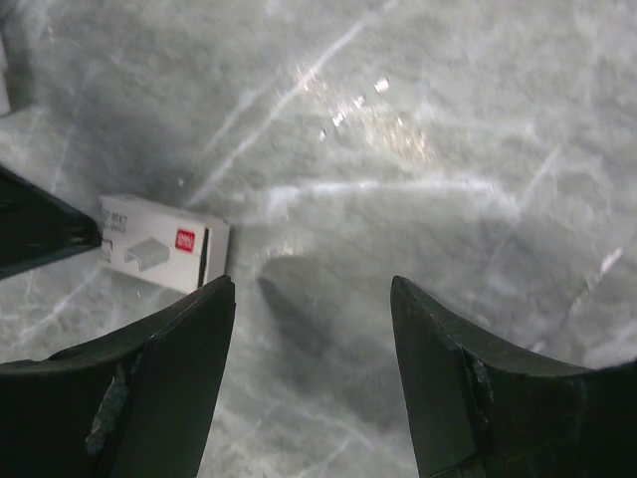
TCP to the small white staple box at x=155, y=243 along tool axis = 1.9 cm
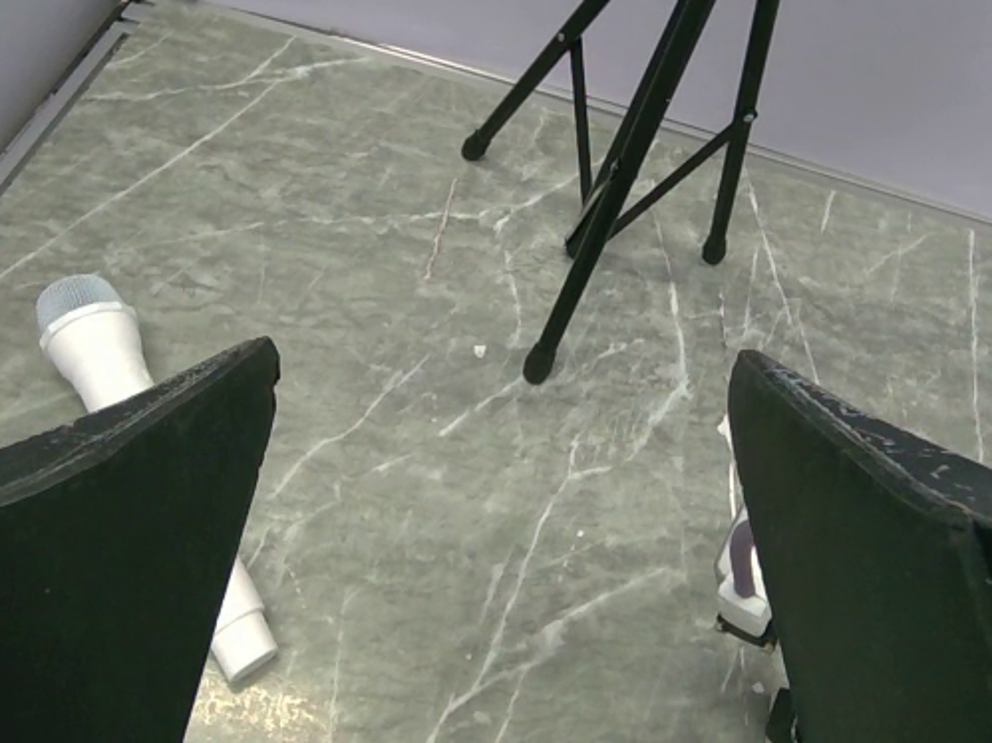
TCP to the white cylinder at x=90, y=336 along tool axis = 15.1 cm
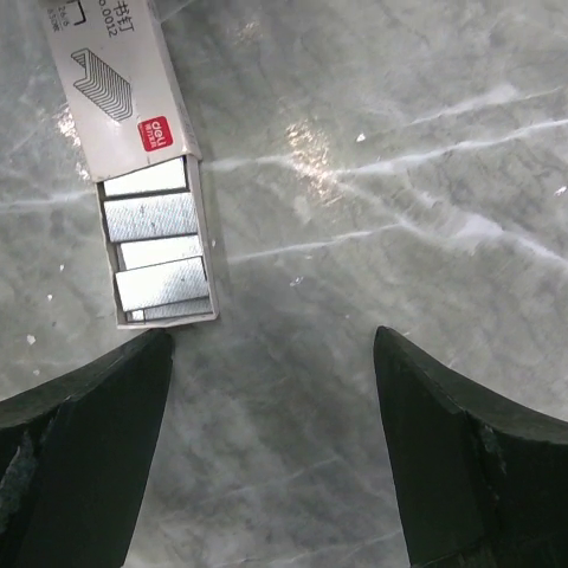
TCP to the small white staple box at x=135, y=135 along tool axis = 3.5 cm
